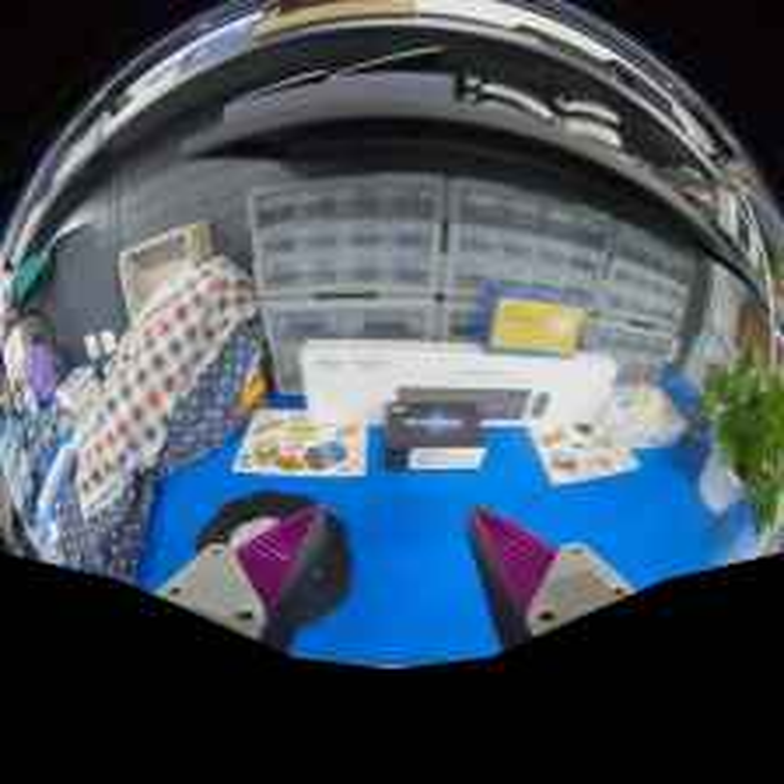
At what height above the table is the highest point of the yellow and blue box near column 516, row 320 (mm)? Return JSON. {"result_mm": 236}
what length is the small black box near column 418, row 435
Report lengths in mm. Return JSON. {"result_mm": 142}
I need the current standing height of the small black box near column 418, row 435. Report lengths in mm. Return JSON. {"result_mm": 56}
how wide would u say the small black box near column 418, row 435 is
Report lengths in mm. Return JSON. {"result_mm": 97}
